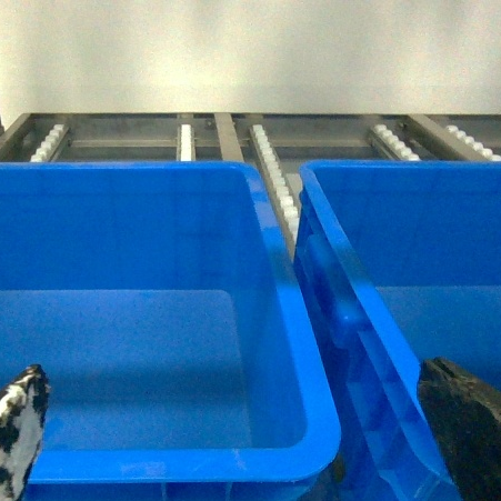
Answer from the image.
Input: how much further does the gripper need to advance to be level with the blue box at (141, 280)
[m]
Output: Something like 0.365 m.
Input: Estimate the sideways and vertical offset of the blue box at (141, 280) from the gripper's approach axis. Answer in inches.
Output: It's 2.7 in left and 7.5 in down in the gripper's frame.
